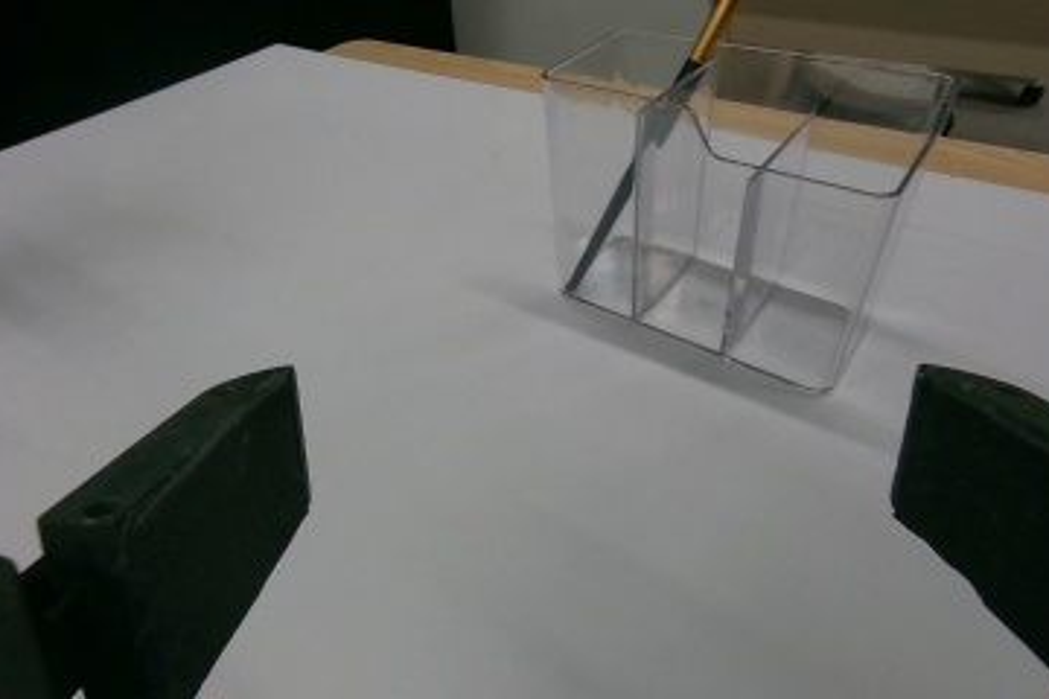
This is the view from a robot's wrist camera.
For the organizer, the width is 0.127 metres.
Looking at the organizer and the thin paintbrush, the camera sits closer to the organizer.
